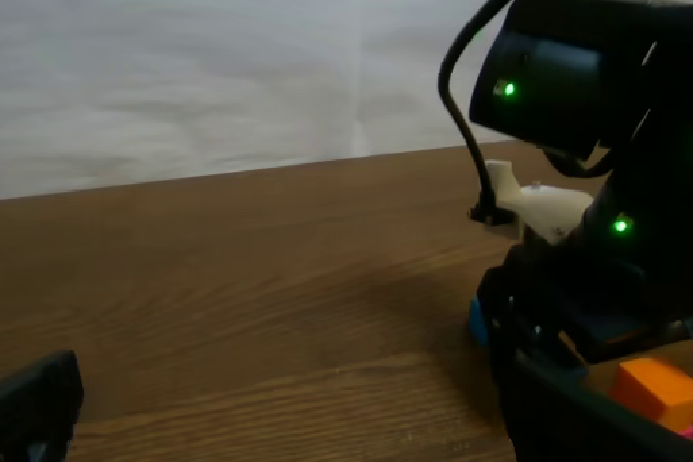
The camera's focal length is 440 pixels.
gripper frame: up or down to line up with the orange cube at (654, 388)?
It's down.
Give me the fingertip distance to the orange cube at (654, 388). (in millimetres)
227 mm in a straight line.
